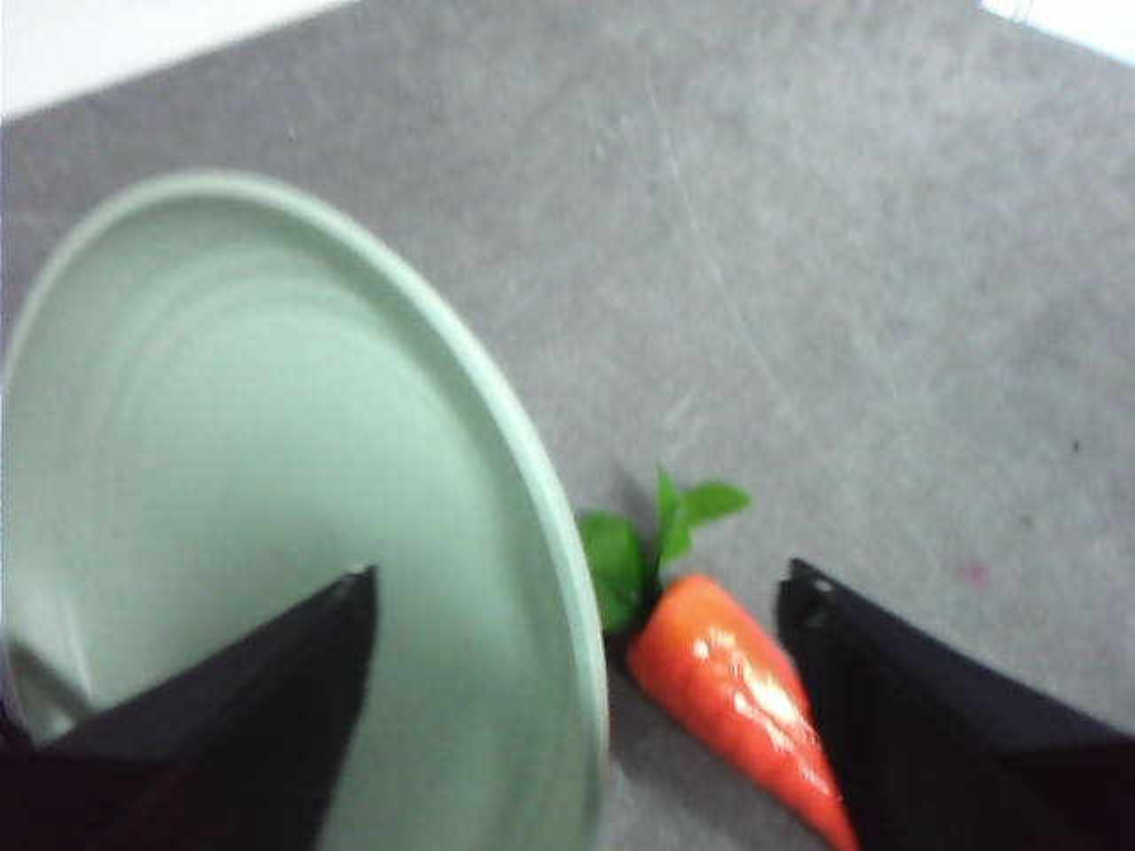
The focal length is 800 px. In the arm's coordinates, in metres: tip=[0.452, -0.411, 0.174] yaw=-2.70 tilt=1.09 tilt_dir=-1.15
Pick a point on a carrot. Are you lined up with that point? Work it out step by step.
Carrot: at (727, 683)
Going straight down, the gripper lands at: (575, 664)
Error right in the picture ≈ 0.048 m
Error up in the picture ≈ 0.038 m, after correcting for the viewing angle (in raw pixels, the point is below the landing spot)
Picture right, in the arm's axes = (cos(yaw), sin(yaw)) = (cos(-2.70), sin(-2.70)) = (-0.904, -0.427)
Picture up, in the arm's axes = (-sin(yaw), cos(yaw)) = (0.427, -0.904)
Move = error right × picture right + error up × picture up = 0.048 × (-0.904, -0.427) + 0.038 × (0.427, -0.904) = (-0.027, -0.055) m
New position = tip + move = (0.452, -0.411) + (-0.027, -0.055) = (0.425, -0.466) m
Length of the move = √((-0.027)² + (-0.055)²) = 0.061 m
Lined up (within 0.02 m)? 0.061 ≥ 0.02, so no
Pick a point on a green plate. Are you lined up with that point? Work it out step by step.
Green plate: at (265, 516)
Going straight down, the gripper lands at: (575, 664)
Error right in the picture ≈ -0.075 m
Error up in the picture ≈ 0.045 m
Picture right, in the arm's axes = (cos(yaw), sin(yaw)) = (cos(-2.70), sin(-2.70)) = (-0.904, -0.427)
Picture up, in the arm's axes = (-sin(yaw), cos(yaw)) = (0.427, -0.904)
Move = error right × picture right + error up × picture up = -0.075 × (-0.904, -0.427) + 0.045 × (0.427, -0.904) = (0.087, -0.009) m
New position = tip + move = (0.452, -0.411) + (0.087, -0.009) = (0.539, -0.420) m
Length of the move = √(0.087² + (-0.009)²) = 0.087 m
Lined up (within 0.02 m)? 0.087 ≥ 0.02, so no
